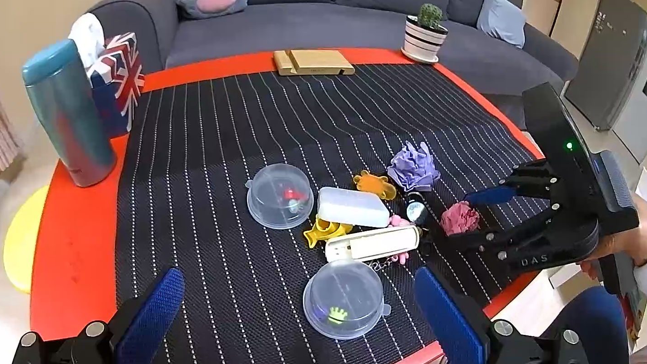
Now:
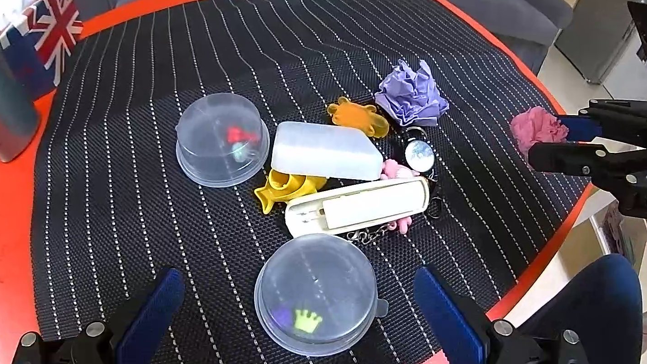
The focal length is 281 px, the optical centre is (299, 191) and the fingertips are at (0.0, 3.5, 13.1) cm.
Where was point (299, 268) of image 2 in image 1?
[334, 282]
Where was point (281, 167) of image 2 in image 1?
[324, 216]
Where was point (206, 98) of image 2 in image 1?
[269, 166]
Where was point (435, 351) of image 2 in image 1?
[426, 344]
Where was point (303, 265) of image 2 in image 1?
[336, 280]
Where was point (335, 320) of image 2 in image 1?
[355, 316]
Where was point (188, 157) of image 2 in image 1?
[257, 206]
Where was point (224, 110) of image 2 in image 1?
[282, 176]
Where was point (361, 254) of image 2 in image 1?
[374, 275]
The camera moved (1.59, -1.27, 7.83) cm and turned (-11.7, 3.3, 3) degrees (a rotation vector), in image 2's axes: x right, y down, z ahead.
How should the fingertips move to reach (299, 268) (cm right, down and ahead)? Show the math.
Match in image 1: (334, 282)
Lens distortion: too large to triangulate
Estimated depth ≈ 12.1 cm
Right of the camera = (x − centre x) × depth ÷ focal length = (299 − 299) × 12.1 ÷ 281 = 0.0 cm
Down from the camera = (y − centre y) × depth ÷ focal length = (268 − 191) × 12.1 ÷ 281 = 3.3 cm
Offset = (right, down, depth) − fingertips = (0.0, 3.3, 12.1) − (0.0, 3.5, 13.1) = (0.0, -0.2, -1.0) cm
Would the fingertips close on that exact spot? yes
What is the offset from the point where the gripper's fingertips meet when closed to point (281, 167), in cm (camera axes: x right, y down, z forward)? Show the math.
Match in image 1: (324, 216)
Lens distortion: small
Corrected for the turn = (324, 216) rotated by (11.7, -3.3, -3) degrees = (308, 158)
Shift in x = 308 − 281 = 27 px
Pixels from centre = 308 − 299 = 9 px
Depth = (focal length × move right − pixels from centre × move ahead) ÷ shift = (281 × 1.59 − 9 × 7.83) ÷ 27 = (446.79 − 70.47) ÷ 27 = 376.32 ÷ 27 = 13.9 cm
Right of the camera = (x − centre x) × depth ÷ focal length = (281 − 299) × 13.9 ÷ 281 = -0.9 cm
Down from the camera = (y − centre y) × depth ÷ focal length = (167 − 191) × 13.9 ÷ 281 = -1.2 cm
Offset = (right, down, depth) − fingertips = (-0.9, -1.2, 13.9) − (0.0, 3.5, 13.1) = (-0.9, -4.7, 0.8) cm
Would the fingertips close on that exact spot? no
